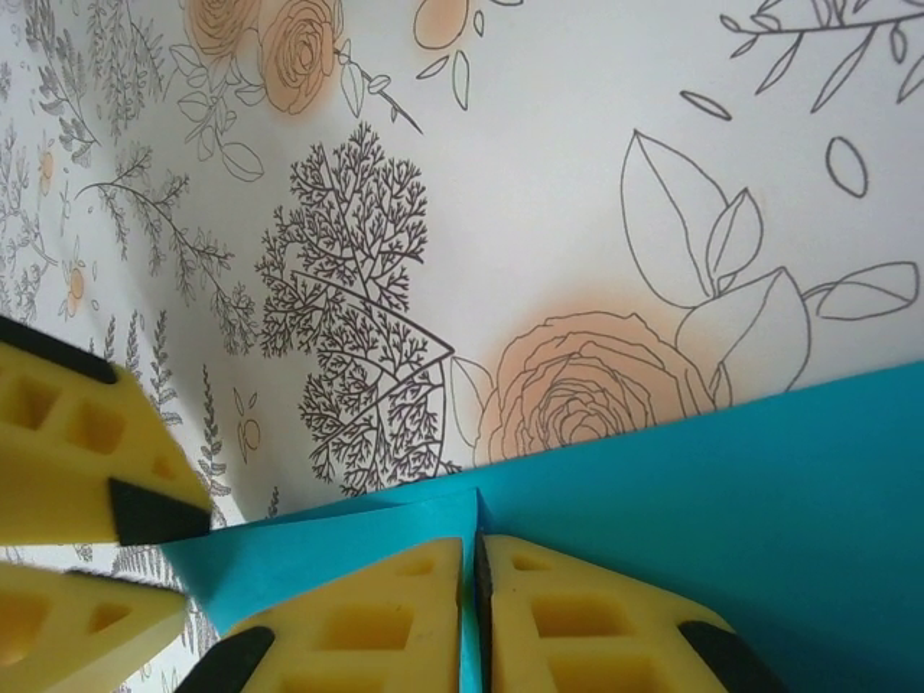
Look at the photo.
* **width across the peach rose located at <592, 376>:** 0.019 m
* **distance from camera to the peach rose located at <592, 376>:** 0.084 m
